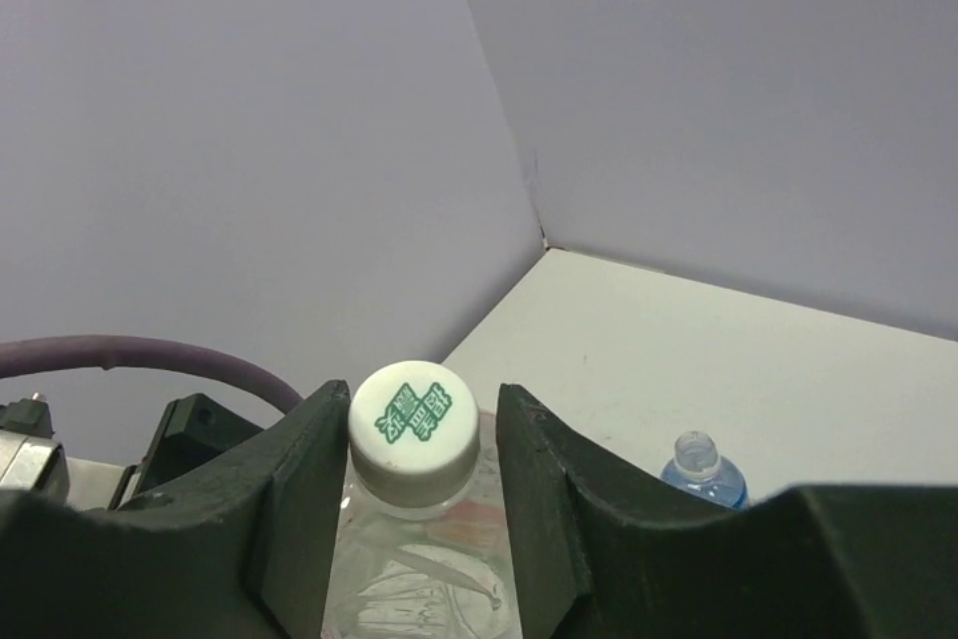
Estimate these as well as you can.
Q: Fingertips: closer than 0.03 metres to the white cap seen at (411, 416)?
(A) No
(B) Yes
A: B
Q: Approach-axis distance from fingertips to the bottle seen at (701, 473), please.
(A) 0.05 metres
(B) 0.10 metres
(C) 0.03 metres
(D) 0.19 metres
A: B
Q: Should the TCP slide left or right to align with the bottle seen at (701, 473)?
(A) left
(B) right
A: B
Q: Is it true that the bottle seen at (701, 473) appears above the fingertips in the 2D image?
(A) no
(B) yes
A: A
